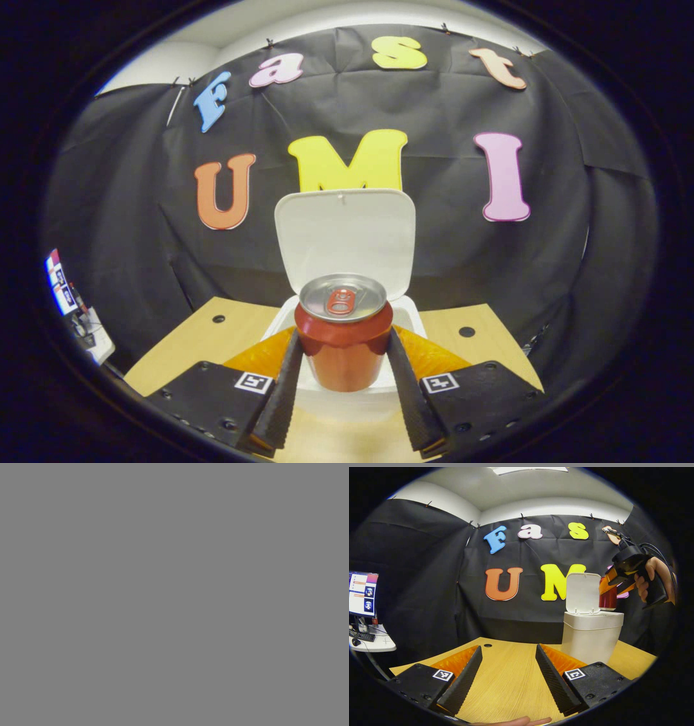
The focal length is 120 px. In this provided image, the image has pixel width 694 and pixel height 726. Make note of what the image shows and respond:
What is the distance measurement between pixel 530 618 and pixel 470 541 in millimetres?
996

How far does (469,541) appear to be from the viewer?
3.134 ft

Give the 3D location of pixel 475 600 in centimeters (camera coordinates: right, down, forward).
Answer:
(-36.0, 2.9, 84.6)

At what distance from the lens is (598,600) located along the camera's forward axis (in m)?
0.43

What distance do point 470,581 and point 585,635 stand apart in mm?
889

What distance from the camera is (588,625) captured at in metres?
0.27

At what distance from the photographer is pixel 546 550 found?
0.85 metres

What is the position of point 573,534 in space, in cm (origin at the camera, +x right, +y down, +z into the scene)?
(49.0, -63.8, 82.6)

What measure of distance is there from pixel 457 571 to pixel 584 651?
104.4 cm

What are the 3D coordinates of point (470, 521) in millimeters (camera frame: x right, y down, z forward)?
(-565, -1019, 973)

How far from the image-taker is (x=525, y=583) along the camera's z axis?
83.0 cm

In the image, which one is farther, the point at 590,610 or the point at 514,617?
the point at 514,617

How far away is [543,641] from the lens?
2.433 feet

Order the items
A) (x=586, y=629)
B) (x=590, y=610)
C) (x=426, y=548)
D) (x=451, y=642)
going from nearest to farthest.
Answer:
(x=586, y=629)
(x=590, y=610)
(x=426, y=548)
(x=451, y=642)

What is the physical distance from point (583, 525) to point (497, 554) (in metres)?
0.96

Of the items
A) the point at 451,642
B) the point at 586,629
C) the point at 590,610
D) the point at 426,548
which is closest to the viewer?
the point at 586,629

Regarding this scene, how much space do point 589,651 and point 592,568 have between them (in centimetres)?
76.0

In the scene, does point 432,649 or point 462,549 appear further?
point 462,549

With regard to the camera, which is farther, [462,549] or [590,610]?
[462,549]

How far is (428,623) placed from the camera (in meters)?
0.60

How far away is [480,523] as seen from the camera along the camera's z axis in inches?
42.41

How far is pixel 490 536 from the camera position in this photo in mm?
943

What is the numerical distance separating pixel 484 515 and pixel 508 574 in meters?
1.26
